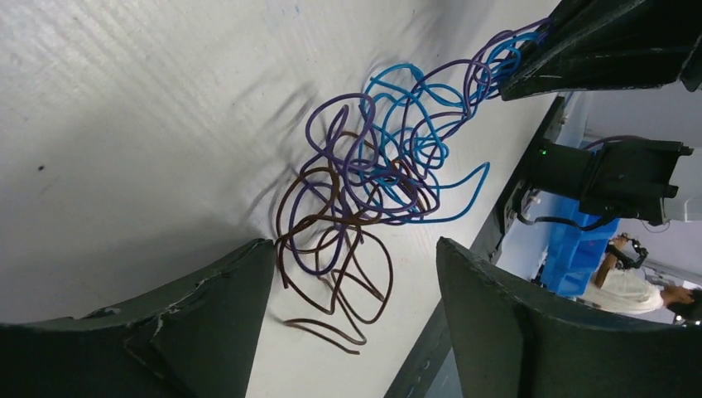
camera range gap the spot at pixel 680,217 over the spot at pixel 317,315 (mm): 152
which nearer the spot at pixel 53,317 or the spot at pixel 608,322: spot at pixel 608,322
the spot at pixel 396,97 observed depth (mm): 197
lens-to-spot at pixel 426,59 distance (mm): 208
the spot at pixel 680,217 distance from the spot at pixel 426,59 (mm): 342
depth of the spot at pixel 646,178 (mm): 374
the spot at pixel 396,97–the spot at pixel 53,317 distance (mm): 170
